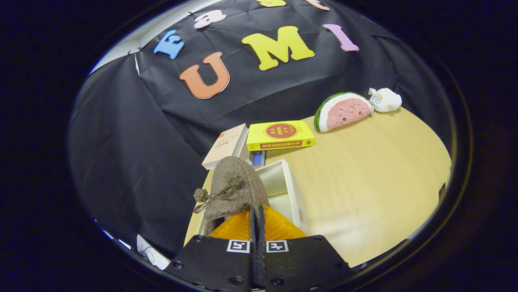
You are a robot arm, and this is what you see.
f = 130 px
**Give me the signed offset of the watermelon plush from the camera along each of the axes x right, y down, z forward, in millimetres.**
340, -174, 447

